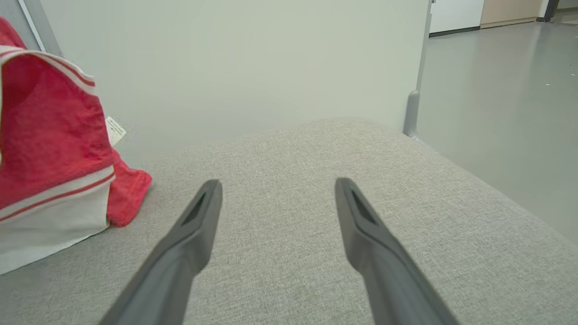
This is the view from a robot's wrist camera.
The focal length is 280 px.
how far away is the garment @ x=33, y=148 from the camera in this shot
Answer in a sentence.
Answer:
The garment @ x=33, y=148 is at a depth of 8.5 inches.
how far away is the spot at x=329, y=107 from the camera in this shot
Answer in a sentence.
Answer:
The spot at x=329, y=107 is at a depth of 34.5 inches.
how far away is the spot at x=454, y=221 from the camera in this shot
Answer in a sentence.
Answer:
The spot at x=454, y=221 is at a depth of 10.5 inches.
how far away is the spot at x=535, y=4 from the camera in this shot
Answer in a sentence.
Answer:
The spot at x=535, y=4 is at a depth of 131.8 inches.
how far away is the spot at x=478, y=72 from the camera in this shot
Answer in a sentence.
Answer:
The spot at x=478, y=72 is at a depth of 93.2 inches.
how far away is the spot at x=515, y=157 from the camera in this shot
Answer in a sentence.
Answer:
The spot at x=515, y=157 is at a depth of 56.7 inches.
